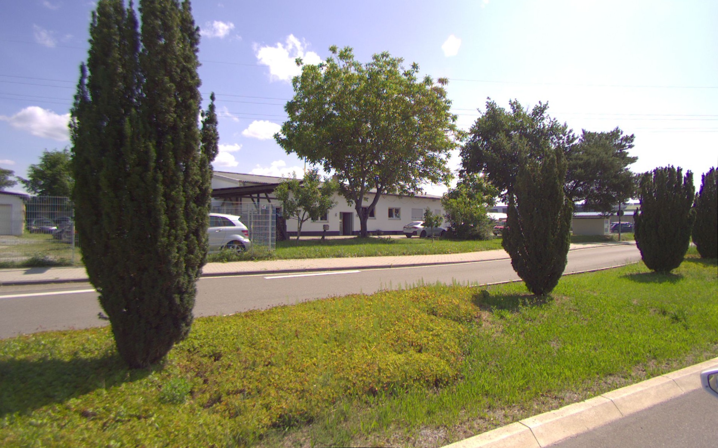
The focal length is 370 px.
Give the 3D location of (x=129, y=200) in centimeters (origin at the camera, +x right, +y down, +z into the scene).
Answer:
(-183, -20, 289)

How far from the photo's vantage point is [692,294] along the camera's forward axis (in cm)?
764

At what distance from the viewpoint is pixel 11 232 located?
1035 inches

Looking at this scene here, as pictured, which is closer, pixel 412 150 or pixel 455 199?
pixel 412 150

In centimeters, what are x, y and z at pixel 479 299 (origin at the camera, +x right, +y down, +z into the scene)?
(219, 129, 684)

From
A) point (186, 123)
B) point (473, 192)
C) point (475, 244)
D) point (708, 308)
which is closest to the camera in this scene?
point (186, 123)

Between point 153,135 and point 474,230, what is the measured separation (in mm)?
26474

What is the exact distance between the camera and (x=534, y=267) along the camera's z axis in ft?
23.5

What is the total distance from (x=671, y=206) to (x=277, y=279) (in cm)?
1161

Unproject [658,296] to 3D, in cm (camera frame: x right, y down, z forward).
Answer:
(603, 136, 748)

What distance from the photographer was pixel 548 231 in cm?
706

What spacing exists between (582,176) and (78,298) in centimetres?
3611

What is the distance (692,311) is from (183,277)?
7661 millimetres

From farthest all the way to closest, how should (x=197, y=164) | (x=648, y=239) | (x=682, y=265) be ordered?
(x=682, y=265)
(x=648, y=239)
(x=197, y=164)

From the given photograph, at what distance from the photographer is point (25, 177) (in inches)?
1436

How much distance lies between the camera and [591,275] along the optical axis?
10.1m

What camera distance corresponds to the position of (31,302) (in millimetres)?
6425

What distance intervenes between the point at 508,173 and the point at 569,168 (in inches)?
230

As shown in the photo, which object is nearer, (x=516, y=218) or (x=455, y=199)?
(x=516, y=218)

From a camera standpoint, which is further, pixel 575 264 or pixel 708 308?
pixel 575 264

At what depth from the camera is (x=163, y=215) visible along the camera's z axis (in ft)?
10.0

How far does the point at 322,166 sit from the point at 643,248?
1723 centimetres

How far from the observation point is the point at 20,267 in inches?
379
